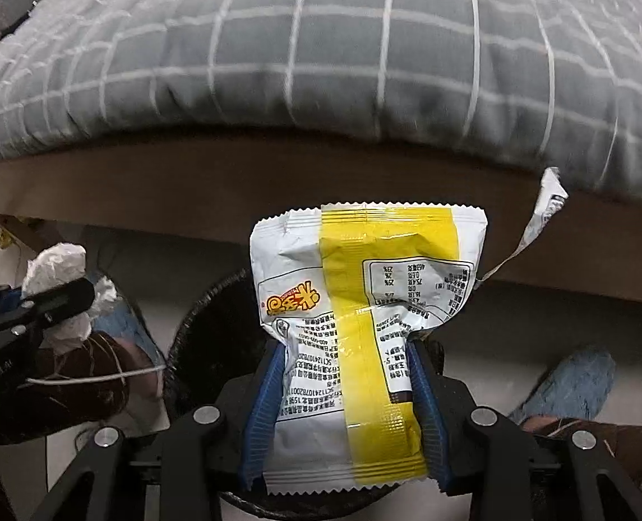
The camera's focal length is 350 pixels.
Prompt: Looking at this photo, what's the depth of the tissue at x=60, y=265? I need it in centimeters. No need to be exact. Digits only.
Response: 14

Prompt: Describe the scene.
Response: A gripper with blue pads holds an opened snack wrapper above a dark, round bin lined with a black bag. Behind it is a bed with a grey checked cover and a brown wooden frame. Another gripper on the left holds something white and crumpled, and a person's feet in blue slippers are partly visible.

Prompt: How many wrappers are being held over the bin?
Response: One

Prompt: I want to know how far the tissue at x=60, y=265 is from pixel x=149, y=329. I need it in centimeters. No need to be exact. Digits only.
Response: 55

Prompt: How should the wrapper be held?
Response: Gently, by its sides

